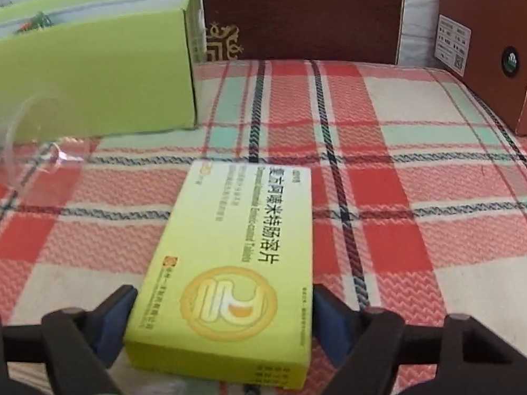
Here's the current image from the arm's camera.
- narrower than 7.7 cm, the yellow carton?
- yes
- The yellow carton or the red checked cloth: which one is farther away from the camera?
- the red checked cloth
